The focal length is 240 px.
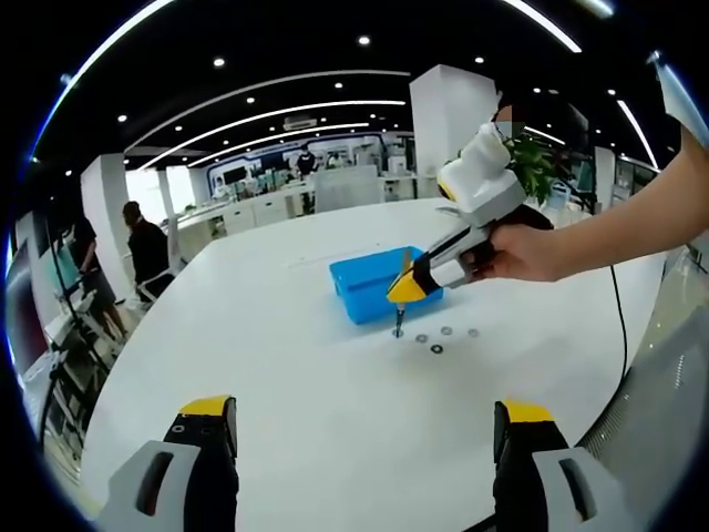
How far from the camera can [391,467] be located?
16.2 cm

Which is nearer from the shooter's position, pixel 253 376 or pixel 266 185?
pixel 253 376

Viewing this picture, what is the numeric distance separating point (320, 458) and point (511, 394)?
0.687ft

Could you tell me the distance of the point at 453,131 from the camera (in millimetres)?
2496

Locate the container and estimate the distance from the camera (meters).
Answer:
(371, 283), 0.431 meters

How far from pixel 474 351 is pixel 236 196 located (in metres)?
5.62

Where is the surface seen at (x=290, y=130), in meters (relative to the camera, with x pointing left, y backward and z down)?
(1.862, -4.568, -3.821)

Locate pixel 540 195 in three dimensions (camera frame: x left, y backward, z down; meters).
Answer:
(-0.572, -0.576, -0.302)

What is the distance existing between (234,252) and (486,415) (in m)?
0.84

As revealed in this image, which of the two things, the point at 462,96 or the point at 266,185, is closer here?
the point at 462,96

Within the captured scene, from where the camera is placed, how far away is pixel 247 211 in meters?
2.34

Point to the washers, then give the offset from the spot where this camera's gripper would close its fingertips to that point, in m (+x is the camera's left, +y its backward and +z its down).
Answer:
[437, 348], offset (-0.086, -0.169, 0.021)

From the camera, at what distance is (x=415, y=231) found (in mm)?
692

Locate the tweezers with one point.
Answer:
(398,321)

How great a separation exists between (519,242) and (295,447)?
0.29m

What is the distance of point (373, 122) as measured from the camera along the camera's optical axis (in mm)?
4756

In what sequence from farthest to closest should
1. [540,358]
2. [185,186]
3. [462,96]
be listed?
1. [185,186]
2. [462,96]
3. [540,358]

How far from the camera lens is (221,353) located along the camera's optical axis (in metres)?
0.31

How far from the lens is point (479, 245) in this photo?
7.76 inches

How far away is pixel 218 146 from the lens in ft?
14.19
